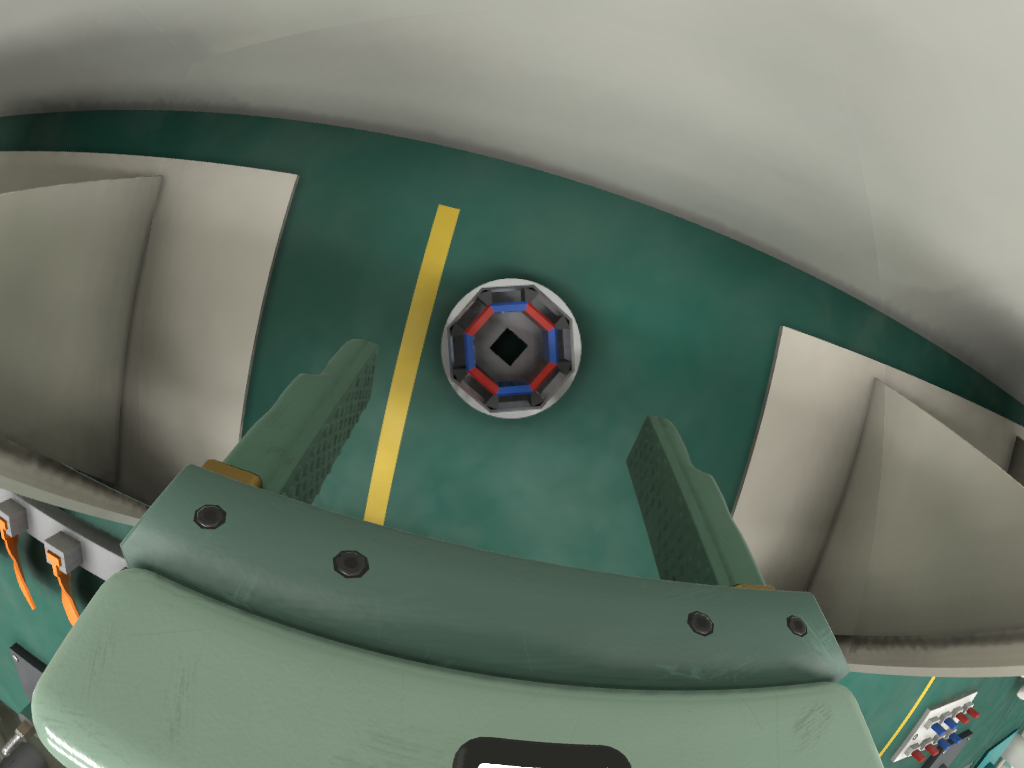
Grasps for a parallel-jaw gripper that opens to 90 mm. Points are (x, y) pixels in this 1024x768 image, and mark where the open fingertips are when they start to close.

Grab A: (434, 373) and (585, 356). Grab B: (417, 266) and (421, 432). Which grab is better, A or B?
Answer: A

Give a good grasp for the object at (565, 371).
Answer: [[465, 425], [552, 269]]

